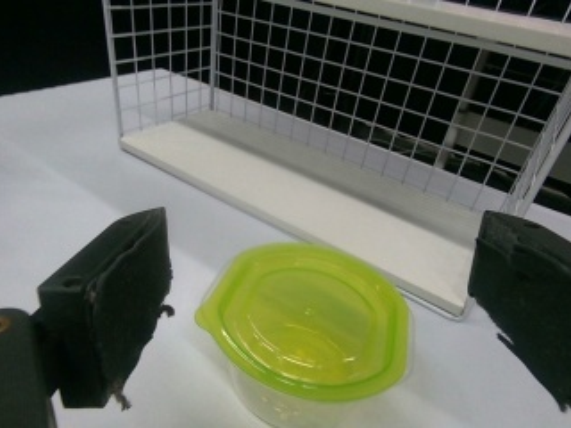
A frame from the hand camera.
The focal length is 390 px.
Query: Where in the image can you see a green tub?
Result: (307, 330)
Query: Find the distance between point (152, 288) and the camera.
Result: 8.5 cm
